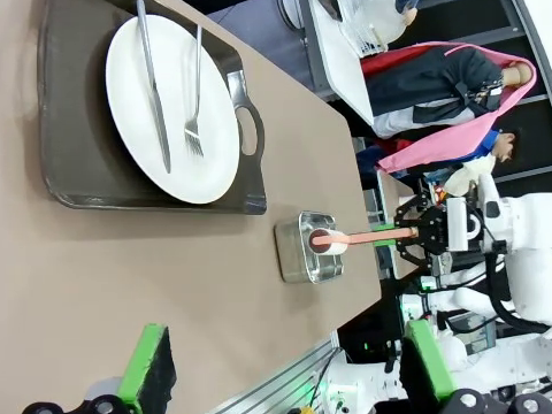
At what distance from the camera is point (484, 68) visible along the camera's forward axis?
1.82 meters

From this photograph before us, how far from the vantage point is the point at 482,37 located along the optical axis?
4423mm

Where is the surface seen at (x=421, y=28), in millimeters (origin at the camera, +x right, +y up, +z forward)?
(1841, 2286, 4774)

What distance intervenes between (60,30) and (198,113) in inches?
8.99

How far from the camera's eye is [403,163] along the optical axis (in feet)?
7.01

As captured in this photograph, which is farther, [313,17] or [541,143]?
[541,143]

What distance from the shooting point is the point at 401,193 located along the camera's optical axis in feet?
8.70

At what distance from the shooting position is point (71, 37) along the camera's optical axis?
1.267 ft

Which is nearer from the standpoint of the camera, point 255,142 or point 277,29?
point 255,142

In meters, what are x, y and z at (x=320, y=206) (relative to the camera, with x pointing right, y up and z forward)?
(0.100, 0.001, 0.937)

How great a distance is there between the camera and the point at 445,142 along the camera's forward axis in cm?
201.9

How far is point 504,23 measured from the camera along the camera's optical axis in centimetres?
428.5

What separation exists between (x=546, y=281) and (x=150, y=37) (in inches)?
27.03

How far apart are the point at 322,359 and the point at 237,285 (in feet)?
2.11

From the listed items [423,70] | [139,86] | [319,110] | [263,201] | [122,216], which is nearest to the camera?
[122,216]

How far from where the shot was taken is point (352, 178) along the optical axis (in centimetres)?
124.1

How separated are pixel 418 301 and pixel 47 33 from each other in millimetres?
2187

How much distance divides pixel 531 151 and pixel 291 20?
3.07 meters

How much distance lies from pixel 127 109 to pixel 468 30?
524.3 cm

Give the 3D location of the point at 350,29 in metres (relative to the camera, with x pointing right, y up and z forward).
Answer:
(0.347, 0.841, 1.835)

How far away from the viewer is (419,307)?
7.045 feet

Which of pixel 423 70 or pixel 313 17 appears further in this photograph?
pixel 423 70

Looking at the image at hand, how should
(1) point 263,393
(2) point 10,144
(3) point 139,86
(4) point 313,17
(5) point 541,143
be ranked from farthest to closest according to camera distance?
(5) point 541,143 → (4) point 313,17 → (1) point 263,393 → (3) point 139,86 → (2) point 10,144
